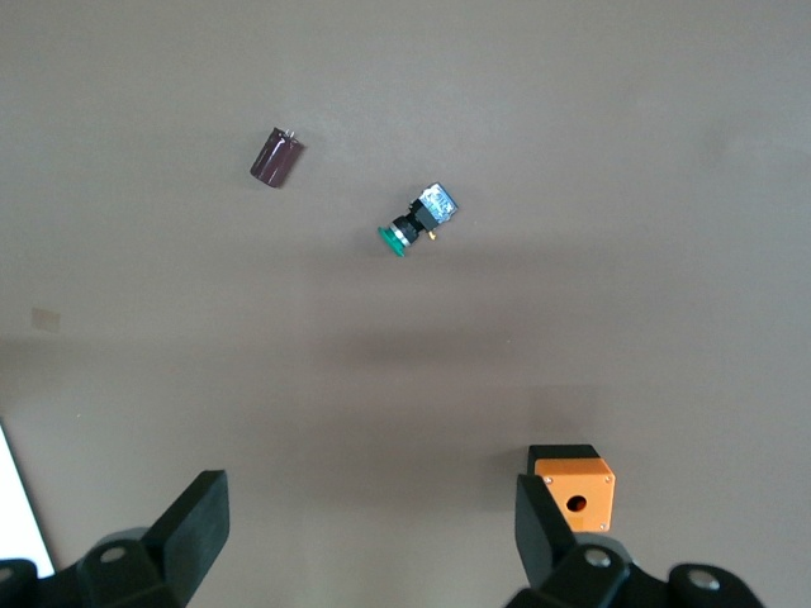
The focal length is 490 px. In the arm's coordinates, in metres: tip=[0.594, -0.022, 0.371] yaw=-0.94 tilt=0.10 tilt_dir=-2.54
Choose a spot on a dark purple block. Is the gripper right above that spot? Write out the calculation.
Dark purple block: pixel (283, 148)
Going straight down, the gripper lands at: (395, 288)
Error right in the image ≈ -0.105 m
Error up in the image ≈ 0.143 m
Image right, in the arm's axes = (cos(yaw), sin(yaw)) = (cos(-0.94), sin(-0.94)) = (0.590, -0.808)
Image up, in the arm's axes = (-sin(yaw), cos(yaw)) = (0.808, 0.590)
Move = error right × image right + error up × image up = -0.105 × (0.590, -0.808) + 0.143 × (0.808, 0.590) = (0.054, 0.169) m
Target = tip + move = (0.594, -0.022) + (0.054, 0.169) = (0.648, 0.147) m
Length of the move = √(0.054² + 0.169²) = 0.177 m
Lined up (within 0.02 m)? 0.177 ≥ 0.02, so no
